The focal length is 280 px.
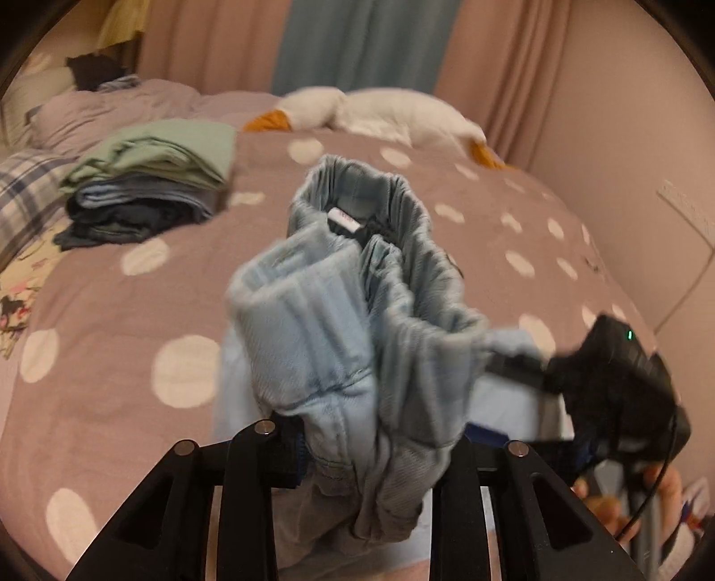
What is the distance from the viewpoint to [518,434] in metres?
0.193

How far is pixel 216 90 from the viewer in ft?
2.815

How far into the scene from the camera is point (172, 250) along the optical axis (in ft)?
0.925

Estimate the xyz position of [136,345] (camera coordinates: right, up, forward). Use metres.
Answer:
(-0.195, -0.034, 0.186)

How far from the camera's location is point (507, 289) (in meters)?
0.367

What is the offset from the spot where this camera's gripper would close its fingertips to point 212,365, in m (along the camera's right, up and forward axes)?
(-0.115, -0.013, 0.066)

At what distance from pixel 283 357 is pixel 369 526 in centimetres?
7.0

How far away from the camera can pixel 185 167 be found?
0.266m

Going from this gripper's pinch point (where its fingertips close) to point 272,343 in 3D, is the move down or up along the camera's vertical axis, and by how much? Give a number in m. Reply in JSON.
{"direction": "up", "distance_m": 0.025}

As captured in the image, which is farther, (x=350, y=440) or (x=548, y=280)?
(x=548, y=280)

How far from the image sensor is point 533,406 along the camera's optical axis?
21.8 centimetres

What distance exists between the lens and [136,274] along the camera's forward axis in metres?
0.242

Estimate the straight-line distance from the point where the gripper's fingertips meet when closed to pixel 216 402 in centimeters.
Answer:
11.8

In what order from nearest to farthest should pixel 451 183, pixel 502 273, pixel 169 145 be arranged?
pixel 169 145 < pixel 502 273 < pixel 451 183

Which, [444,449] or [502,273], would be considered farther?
[502,273]

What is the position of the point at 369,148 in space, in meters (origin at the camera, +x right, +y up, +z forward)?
(0.027, 0.334, 0.516)

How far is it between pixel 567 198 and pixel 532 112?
0.535 meters

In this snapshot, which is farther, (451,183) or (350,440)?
(451,183)

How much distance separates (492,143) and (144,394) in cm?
167.1

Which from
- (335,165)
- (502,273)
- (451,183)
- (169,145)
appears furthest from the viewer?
(451,183)

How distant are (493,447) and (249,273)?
0.093m

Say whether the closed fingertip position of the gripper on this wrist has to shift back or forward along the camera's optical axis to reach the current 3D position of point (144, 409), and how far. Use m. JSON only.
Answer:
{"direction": "forward", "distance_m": 0.021}

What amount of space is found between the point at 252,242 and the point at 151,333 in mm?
171

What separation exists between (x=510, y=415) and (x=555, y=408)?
6.8 cm

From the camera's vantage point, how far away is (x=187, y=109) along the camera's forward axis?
672 mm

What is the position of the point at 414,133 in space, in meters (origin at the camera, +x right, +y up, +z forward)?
(0.160, 0.480, 0.647)

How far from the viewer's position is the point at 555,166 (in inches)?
43.17
